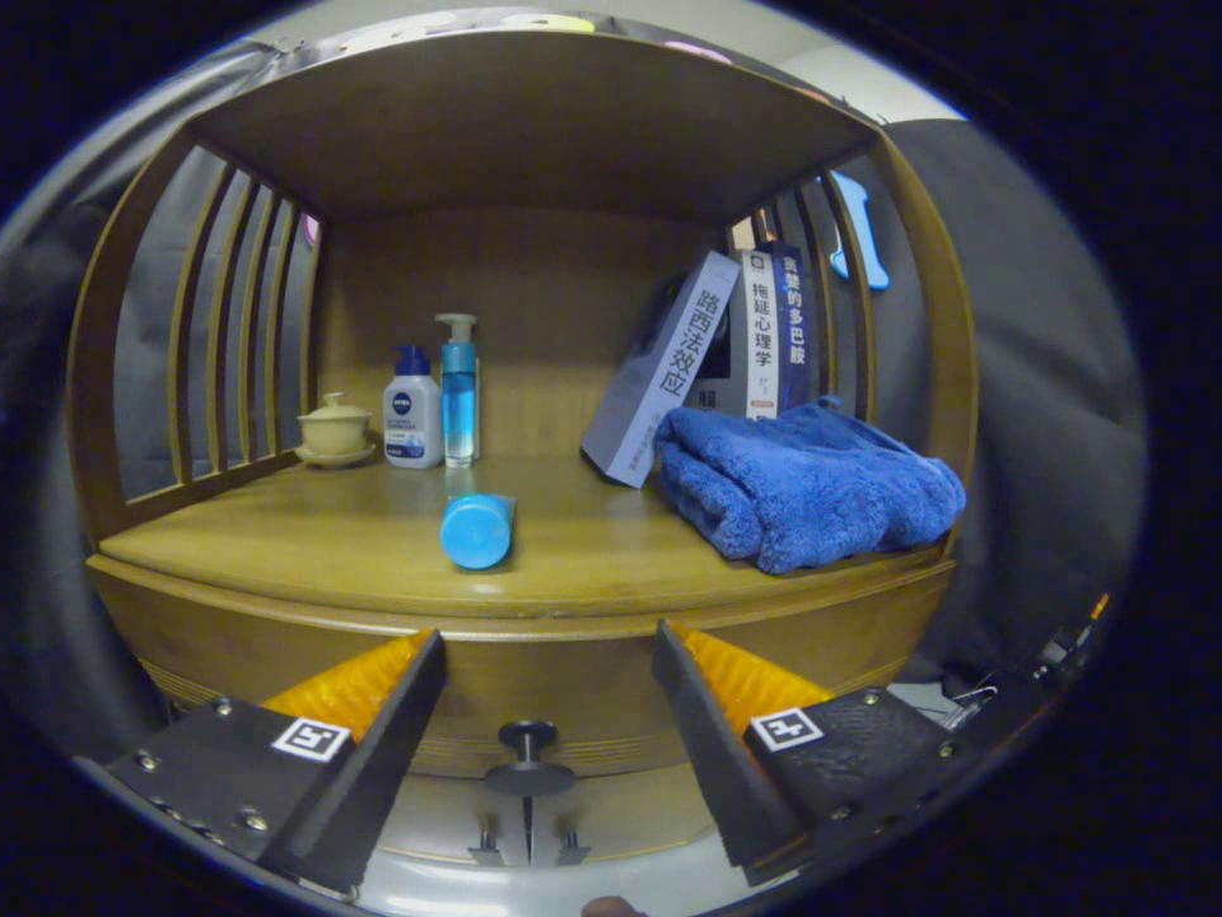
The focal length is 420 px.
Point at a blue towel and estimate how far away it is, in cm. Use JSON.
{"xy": [801, 488], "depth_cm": 17.1}
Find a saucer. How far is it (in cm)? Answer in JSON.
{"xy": [343, 460], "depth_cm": 40.1}
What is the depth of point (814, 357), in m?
0.32
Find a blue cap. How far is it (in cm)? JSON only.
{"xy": [479, 513], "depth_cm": 18.0}
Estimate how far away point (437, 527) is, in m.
0.25
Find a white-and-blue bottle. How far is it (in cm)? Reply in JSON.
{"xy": [456, 352], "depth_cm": 40.3}
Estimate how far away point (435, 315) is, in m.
0.47
